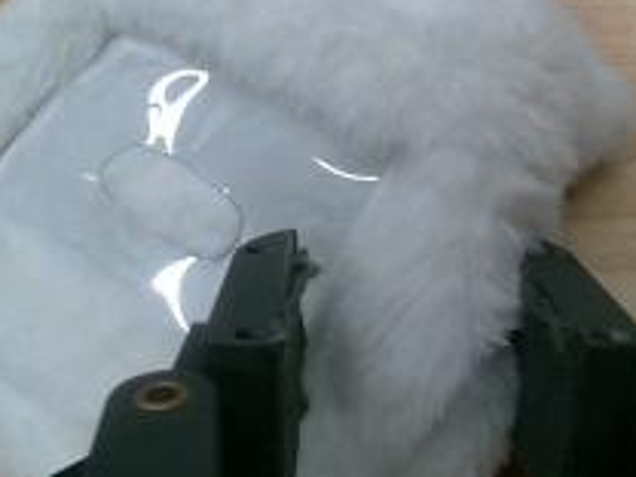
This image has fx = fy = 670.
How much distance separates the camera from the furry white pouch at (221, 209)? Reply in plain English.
That's 112 mm.
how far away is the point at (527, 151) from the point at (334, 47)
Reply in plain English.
It comes to 43 mm.
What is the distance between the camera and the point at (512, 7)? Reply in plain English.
Its depth is about 99 mm.
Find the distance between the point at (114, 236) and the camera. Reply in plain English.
Estimated at 118 mm.
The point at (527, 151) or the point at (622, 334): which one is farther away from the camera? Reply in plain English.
That would be the point at (527, 151).
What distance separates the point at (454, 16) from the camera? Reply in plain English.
Roughly 111 mm.
